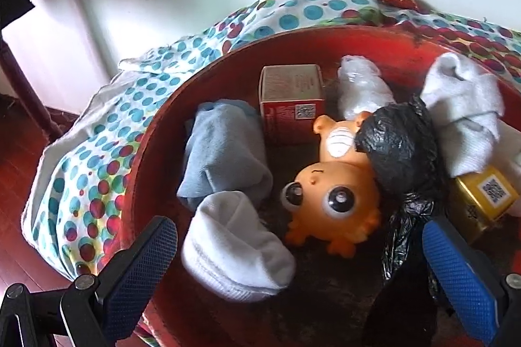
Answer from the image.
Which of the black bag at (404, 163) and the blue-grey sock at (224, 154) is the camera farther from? The blue-grey sock is the farther one.
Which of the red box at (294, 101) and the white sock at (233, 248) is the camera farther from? The red box is the farther one.
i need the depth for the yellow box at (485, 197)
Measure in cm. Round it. Maybe 13 centimeters.
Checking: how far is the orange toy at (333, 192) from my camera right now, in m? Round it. The camera is 0.14 meters from the orange toy at (333, 192).
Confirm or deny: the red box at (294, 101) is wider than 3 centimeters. yes
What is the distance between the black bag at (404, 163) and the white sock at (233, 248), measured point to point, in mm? About 88 millimeters apart.
